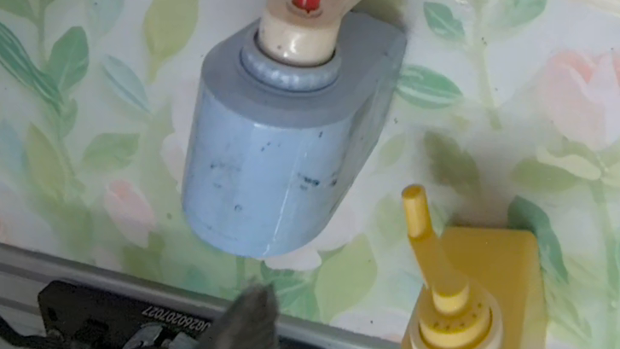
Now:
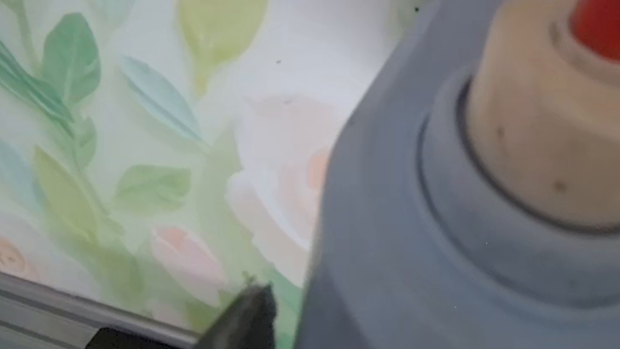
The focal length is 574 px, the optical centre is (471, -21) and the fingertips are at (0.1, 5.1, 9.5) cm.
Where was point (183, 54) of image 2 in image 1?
[144, 52]
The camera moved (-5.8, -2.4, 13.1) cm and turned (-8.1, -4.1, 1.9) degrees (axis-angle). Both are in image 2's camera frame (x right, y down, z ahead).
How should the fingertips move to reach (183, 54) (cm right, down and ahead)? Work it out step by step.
Match in image 1: (144, 52)
Lens distortion: small
Without the rotation = (144, 52) rotated by (8.1, 4.1, -1.9) degrees = (200, -21)
Parallax in y = -21 - 54 = -75 px
Pixels from centre = -21 - (-21) = 0 px
Depth = (focal length * move down - pixels from centre * move ahead) / parallax = (574 * (-2.4) - 0 * 13.1) / (-75) = (-1377.6 - 0) / (-75) = -1377.6 / (-75) = 18.4 cm
Right of the camera ~ -9.2 cm
Down from the camera ~ 2.2 cm
From the fingertips = (right, down, depth) - fingertips = (-9.2, 2.2, 18.4) - (0.1, 5.1, 9.5) = (-9.3, -2.9, 8.9) cm
Would closing now pinch that exact spot? no
